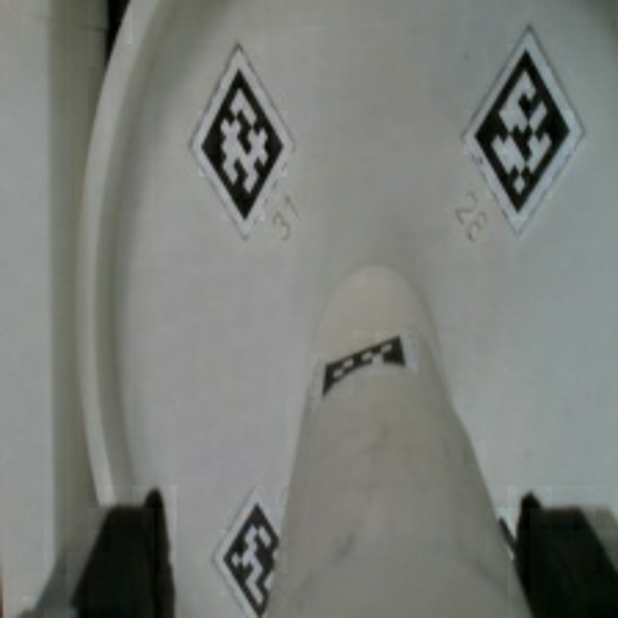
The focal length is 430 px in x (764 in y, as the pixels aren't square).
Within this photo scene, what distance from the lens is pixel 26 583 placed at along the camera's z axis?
0.15m

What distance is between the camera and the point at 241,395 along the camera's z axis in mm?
156

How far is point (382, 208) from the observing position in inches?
5.61

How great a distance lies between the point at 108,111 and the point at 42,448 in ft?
0.21

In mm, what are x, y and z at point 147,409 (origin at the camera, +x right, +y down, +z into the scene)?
(-61, 22, 160)

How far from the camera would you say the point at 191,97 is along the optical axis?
0.14 meters

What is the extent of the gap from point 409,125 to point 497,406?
0.06 metres

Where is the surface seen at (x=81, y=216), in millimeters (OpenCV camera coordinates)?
(-74, -16, 139)

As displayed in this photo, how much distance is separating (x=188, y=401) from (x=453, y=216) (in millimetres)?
99

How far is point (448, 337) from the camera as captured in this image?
5.74 inches

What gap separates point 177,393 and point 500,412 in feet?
0.37

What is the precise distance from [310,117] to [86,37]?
0.232 feet

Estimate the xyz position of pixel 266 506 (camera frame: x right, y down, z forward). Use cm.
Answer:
(-1.7, 4.2, 16.1)

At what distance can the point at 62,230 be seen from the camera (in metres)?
0.14

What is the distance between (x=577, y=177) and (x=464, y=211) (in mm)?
34

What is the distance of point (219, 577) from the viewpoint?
16.7cm

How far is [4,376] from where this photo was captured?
0.14m

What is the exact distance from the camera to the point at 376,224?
0.471ft
